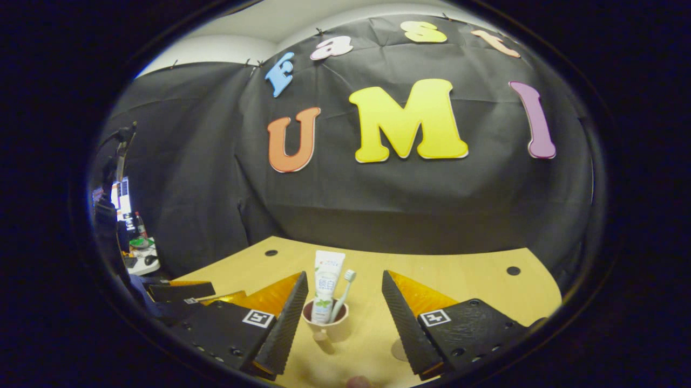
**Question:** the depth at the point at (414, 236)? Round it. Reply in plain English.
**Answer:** The camera is 50 cm from the point at (414, 236).

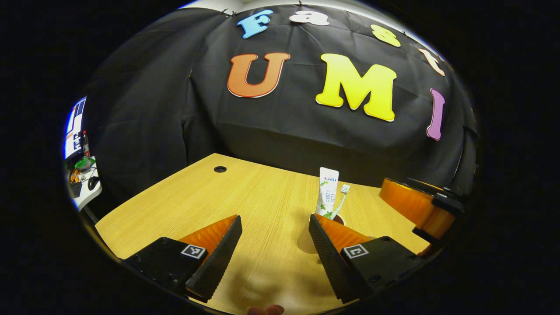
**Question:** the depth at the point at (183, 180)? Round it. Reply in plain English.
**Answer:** The camera is 39 cm from the point at (183, 180).

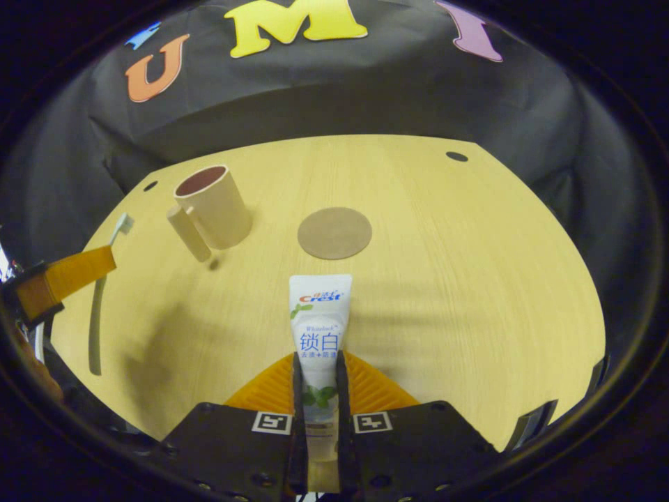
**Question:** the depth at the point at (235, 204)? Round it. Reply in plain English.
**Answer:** The camera is 26 cm from the point at (235, 204).

